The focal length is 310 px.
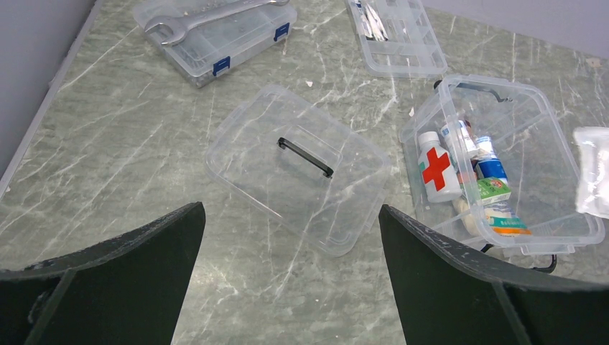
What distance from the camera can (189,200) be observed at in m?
0.37

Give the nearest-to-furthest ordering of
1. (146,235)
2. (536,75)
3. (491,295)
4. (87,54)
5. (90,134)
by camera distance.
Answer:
(491,295), (146,235), (90,134), (87,54), (536,75)

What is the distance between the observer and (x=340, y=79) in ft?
1.66

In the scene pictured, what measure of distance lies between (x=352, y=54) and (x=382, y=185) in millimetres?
244

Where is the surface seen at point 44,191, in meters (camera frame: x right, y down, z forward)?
(-0.288, 0.019, 0.340)

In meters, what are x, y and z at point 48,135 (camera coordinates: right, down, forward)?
(-0.304, -0.047, 0.365)

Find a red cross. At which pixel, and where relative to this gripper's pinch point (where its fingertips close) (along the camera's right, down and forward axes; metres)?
(436, 167), offset (0.185, -0.027, 0.268)

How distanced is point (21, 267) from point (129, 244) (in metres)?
0.33

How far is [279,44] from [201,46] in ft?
0.45

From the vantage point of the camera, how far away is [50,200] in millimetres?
338

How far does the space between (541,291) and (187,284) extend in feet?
0.40

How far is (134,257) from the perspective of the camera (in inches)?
3.51

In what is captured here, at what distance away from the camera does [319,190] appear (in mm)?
418

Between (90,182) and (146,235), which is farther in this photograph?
(90,182)

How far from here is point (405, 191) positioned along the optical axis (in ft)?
1.47

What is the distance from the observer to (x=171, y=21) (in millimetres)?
407

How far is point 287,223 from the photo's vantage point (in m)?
0.39

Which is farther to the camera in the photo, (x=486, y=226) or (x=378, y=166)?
(x=378, y=166)
